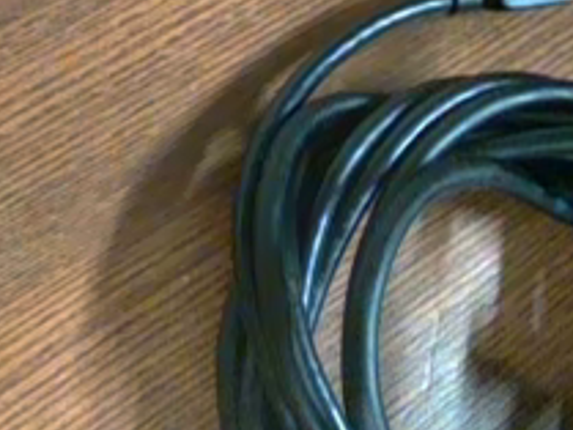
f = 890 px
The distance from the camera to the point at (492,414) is 7.7 inches.
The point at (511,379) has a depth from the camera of 7.8 inches.
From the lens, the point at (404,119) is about 7.0 inches away.
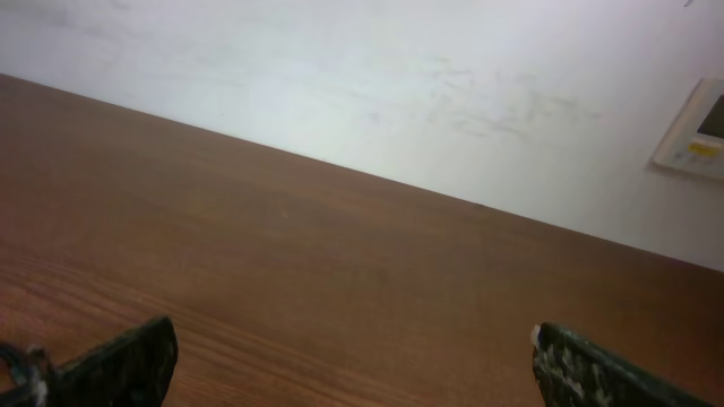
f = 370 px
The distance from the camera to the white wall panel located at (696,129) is 19.9 inches.
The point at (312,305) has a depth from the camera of 13.6 inches.
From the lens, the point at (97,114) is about 24.7 inches away.
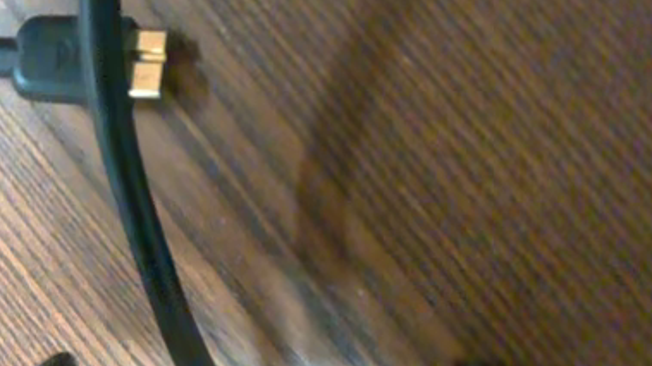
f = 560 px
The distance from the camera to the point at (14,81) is 3.9 inches.
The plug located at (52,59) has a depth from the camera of 3.8 inches.
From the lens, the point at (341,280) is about 4.1 inches away.
